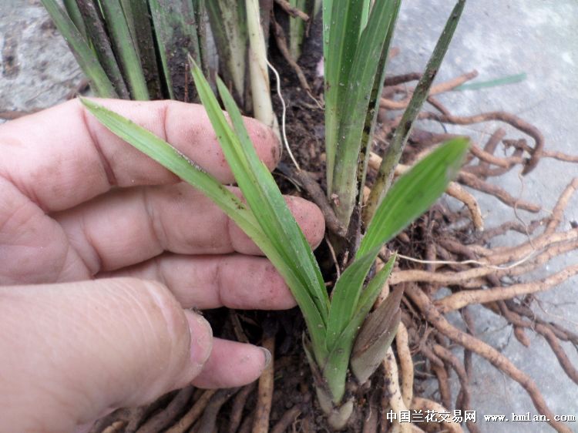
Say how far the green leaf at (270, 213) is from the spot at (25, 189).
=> The actual distance between the green leaf at (270, 213) and the spot at (25, 189) is close to 9.8 centimetres.
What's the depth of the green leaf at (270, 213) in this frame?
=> Measured from the camera, the green leaf at (270, 213) is 18.7 centimetres away.
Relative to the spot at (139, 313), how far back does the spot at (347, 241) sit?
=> With the spot at (139, 313) set to zero depth, the spot at (347, 241) sits at 5.4 centimetres.
